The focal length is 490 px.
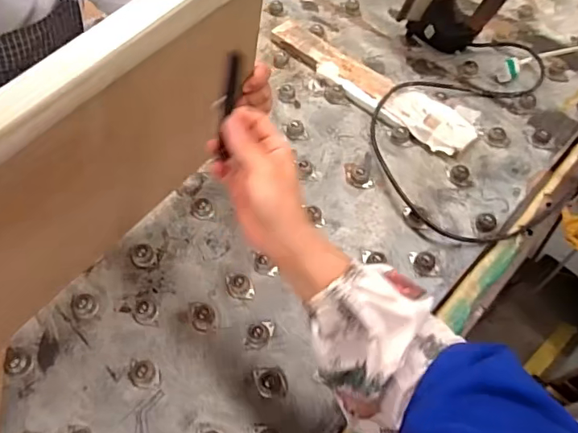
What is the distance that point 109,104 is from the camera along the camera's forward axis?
17.12 inches

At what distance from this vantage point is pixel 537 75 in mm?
830

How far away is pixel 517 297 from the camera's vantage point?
1539 millimetres

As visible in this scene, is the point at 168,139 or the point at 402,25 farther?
the point at 402,25

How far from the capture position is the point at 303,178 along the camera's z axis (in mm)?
735

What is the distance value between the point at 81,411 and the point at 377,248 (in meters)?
0.421

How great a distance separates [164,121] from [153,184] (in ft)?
0.374

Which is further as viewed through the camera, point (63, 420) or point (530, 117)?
point (530, 117)

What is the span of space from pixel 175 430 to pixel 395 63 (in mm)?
679

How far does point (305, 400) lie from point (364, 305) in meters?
0.237

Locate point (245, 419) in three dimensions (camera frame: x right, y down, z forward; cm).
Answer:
(-5.0, 23.5, 56.7)

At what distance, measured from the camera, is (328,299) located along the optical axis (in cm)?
40.6

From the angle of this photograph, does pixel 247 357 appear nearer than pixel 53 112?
No

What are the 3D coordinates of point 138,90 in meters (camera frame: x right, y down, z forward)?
(-0.140, -0.118, 0.458)

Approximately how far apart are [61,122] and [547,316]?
1515mm

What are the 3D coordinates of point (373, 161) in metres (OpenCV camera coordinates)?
(0.128, -0.084, 0.750)

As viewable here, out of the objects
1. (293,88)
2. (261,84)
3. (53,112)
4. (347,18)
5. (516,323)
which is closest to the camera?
(53,112)

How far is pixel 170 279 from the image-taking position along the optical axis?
654 mm

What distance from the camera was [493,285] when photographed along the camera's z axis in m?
0.656

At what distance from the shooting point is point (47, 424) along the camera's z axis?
1.858 ft

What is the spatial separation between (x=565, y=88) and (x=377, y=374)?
68.7 centimetres

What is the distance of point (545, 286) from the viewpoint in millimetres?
1491

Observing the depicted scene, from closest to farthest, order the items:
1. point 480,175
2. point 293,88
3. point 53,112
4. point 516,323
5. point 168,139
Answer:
point 53,112
point 168,139
point 480,175
point 293,88
point 516,323
